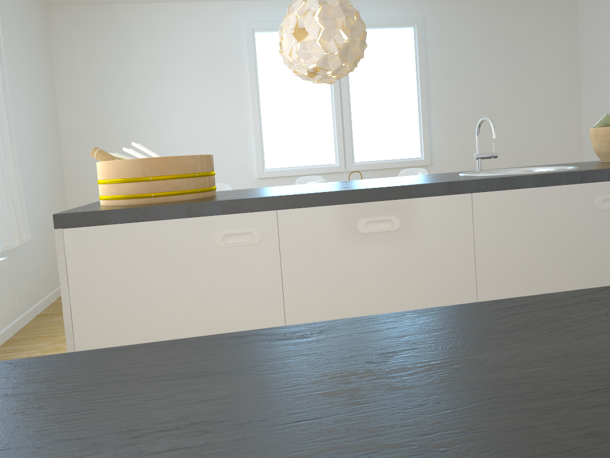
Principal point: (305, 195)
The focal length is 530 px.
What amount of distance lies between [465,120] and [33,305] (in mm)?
4570

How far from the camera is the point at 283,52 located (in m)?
3.84

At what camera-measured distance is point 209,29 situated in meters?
5.32

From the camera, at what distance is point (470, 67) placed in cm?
580

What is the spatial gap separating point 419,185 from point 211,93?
4.12 m

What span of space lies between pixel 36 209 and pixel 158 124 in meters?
1.47

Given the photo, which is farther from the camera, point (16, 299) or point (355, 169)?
point (355, 169)

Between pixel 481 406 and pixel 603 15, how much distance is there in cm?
656

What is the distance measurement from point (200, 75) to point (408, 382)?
5.38 m

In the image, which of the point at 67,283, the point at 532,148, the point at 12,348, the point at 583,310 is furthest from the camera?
the point at 532,148

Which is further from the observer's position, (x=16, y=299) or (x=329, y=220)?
(x=16, y=299)

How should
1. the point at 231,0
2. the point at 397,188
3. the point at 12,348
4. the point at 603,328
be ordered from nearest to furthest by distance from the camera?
1. the point at 603,328
2. the point at 397,188
3. the point at 12,348
4. the point at 231,0

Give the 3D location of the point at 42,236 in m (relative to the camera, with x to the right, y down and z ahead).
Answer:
(-2.19, 0.34, 4.39)

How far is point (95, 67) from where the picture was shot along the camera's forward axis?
5.16 metres

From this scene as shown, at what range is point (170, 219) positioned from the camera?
1.46 m

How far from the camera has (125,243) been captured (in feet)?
4.74

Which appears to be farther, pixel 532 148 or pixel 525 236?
pixel 532 148

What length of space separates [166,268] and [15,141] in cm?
288

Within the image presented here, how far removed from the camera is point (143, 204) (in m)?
1.57

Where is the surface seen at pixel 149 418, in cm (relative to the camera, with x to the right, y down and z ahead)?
(-6, 9, 20)

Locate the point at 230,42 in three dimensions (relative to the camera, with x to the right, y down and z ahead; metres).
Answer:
(-0.76, -1.56, 5.36)

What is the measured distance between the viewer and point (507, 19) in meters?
5.85

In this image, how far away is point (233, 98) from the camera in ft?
17.7
